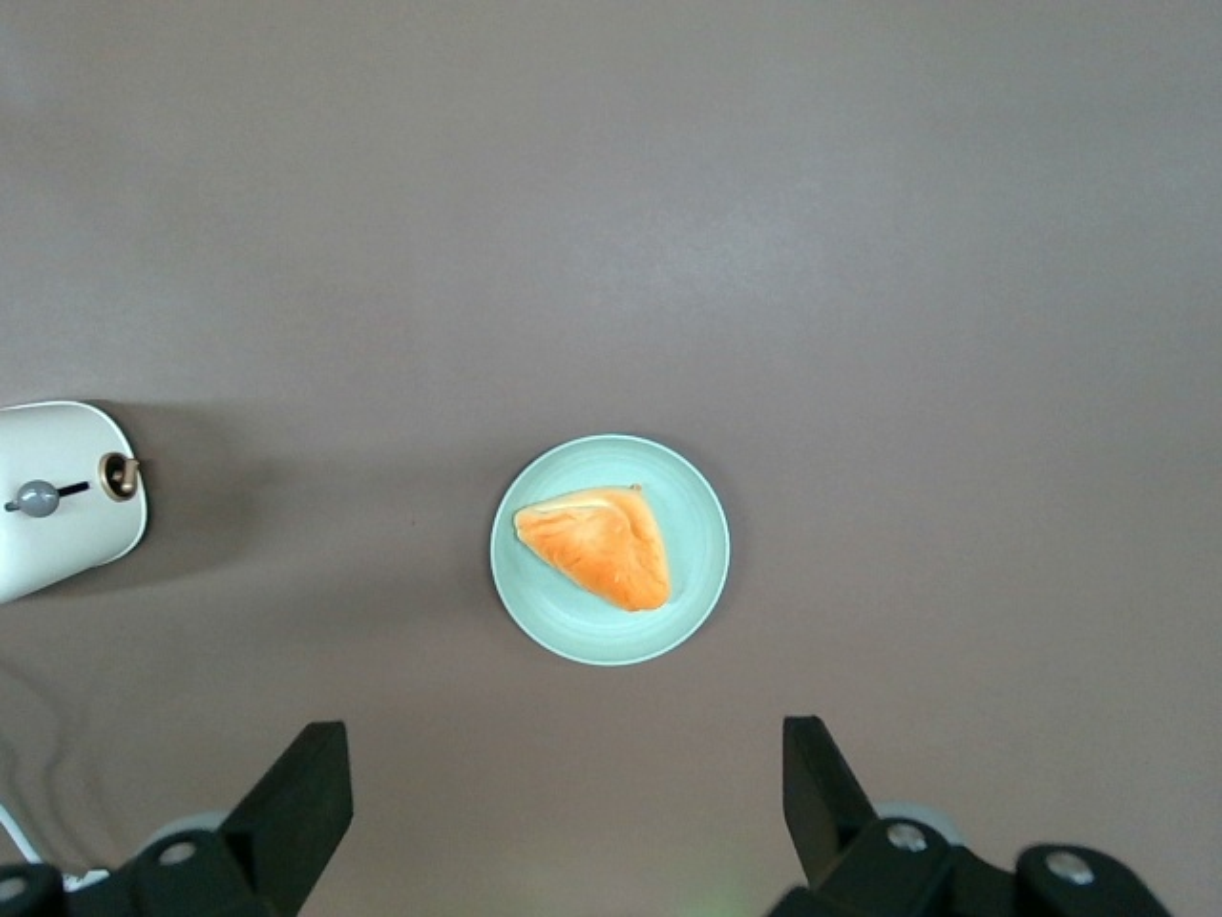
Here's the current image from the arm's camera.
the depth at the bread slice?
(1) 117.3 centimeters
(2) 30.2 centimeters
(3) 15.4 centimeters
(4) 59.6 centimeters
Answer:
4
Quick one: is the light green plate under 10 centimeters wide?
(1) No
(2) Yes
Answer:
1
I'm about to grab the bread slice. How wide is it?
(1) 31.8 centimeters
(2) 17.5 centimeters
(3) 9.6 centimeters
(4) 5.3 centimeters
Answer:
3
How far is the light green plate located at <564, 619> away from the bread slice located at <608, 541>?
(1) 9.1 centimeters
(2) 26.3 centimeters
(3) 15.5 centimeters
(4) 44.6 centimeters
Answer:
1
